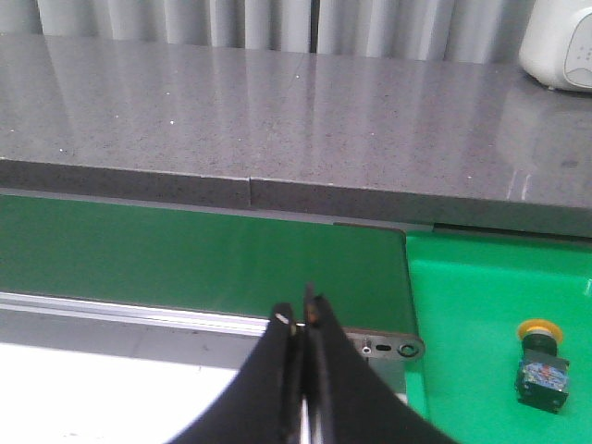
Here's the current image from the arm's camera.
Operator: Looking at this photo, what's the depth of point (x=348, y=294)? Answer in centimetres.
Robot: I'd estimate 41.1 cm.
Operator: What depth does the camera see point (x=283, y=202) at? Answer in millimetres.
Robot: Its depth is about 547 mm.
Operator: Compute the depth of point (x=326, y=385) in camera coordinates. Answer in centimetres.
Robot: Around 7.7 cm.
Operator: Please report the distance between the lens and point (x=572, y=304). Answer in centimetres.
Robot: Approximately 51.1 cm.
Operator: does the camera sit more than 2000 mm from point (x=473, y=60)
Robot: No
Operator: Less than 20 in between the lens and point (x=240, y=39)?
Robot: No
